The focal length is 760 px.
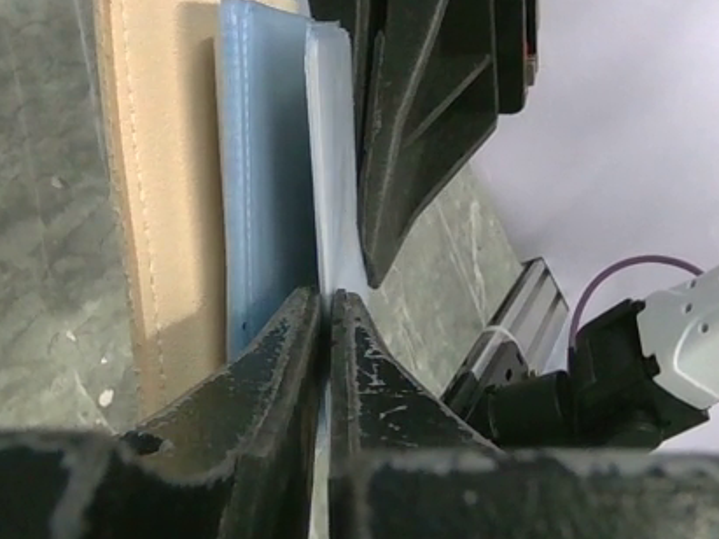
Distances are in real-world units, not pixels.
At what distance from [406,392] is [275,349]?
24mm

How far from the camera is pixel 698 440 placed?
836 mm

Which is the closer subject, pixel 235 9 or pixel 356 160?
pixel 235 9

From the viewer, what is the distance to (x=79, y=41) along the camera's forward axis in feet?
1.19

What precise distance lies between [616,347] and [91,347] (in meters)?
0.33

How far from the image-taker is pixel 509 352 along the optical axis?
2.082 feet

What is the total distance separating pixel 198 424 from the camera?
0.08 m

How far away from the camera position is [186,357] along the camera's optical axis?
4.73 inches

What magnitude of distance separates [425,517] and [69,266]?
1.016 feet

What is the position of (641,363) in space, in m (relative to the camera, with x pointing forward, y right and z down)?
(0.473, 0.175, 0.057)

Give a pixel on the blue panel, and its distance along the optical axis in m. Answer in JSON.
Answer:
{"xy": [258, 140], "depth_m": 0.125}

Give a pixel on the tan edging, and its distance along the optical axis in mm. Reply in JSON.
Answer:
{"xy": [153, 175], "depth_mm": 113}

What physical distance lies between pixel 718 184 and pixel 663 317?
312 millimetres

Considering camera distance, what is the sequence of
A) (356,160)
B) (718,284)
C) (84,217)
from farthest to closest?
(718,284)
(84,217)
(356,160)

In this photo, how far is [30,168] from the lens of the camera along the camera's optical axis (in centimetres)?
31.6

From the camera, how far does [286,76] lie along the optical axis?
134mm

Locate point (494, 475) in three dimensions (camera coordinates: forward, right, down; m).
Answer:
(0.034, 0.006, 0.009)

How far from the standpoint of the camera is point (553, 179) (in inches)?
30.69
